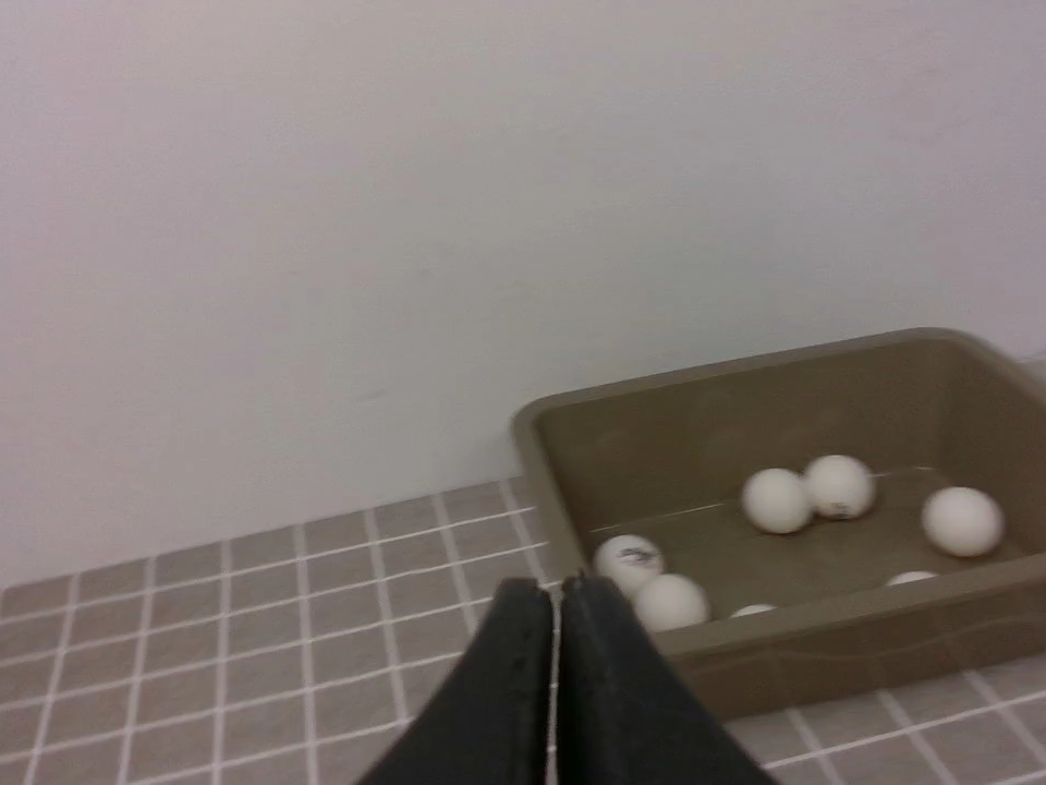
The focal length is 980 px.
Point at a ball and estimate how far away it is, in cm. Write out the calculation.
Pixel: (962, 516)
Edges: (962, 487), (962, 556)
Apparent span = 556 − 487 = 69 px
Actual span ≈ 3.9 cm
Distance = focal length × actual span ÷ apparent span = 980 × 3.9 ÷ 69 = 55.4 cm
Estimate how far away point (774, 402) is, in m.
0.630
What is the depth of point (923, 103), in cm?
64.5
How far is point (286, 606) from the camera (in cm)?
58.3
